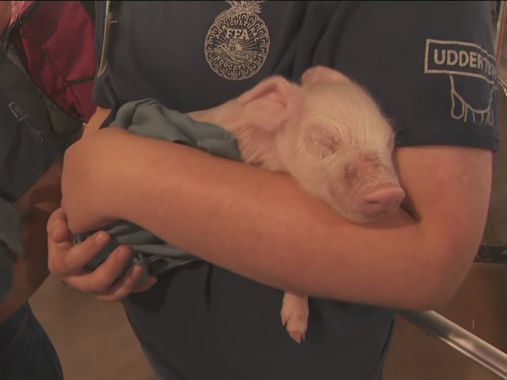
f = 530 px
distance camera to the gray cloth towel located at (172, 133) (inches) = 14.9
